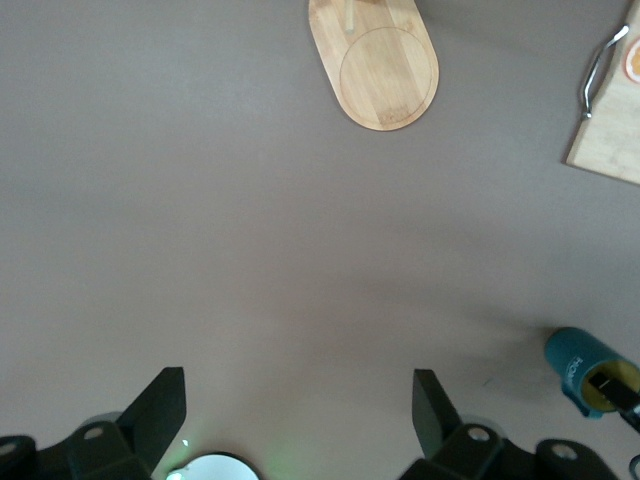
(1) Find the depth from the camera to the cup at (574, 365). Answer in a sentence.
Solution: The cup at (574, 365) sits 527 mm from the camera.
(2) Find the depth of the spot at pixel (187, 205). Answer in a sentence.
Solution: The spot at pixel (187, 205) sits 569 mm from the camera.
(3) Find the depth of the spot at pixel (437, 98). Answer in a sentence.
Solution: The spot at pixel (437, 98) sits 519 mm from the camera.
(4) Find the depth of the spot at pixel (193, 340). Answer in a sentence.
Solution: The spot at pixel (193, 340) sits 622 mm from the camera.
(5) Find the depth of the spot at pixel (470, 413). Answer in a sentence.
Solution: The spot at pixel (470, 413) sits 635 mm from the camera.
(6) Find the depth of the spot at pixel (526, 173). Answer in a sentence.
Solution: The spot at pixel (526, 173) sits 539 mm from the camera.
